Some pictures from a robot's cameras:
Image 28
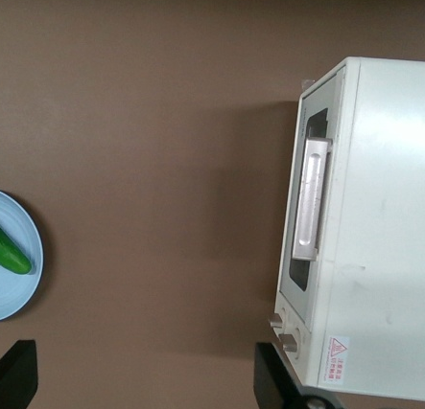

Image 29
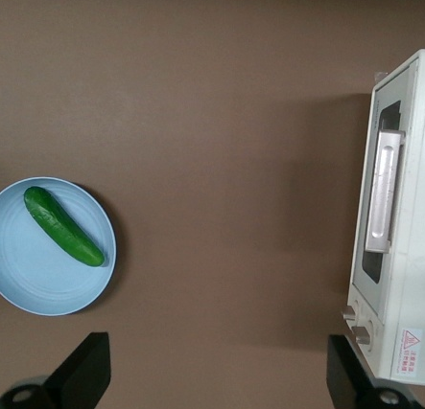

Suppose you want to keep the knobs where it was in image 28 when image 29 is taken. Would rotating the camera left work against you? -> yes
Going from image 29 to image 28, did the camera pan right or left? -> right
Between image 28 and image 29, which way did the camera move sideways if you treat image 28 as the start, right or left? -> left
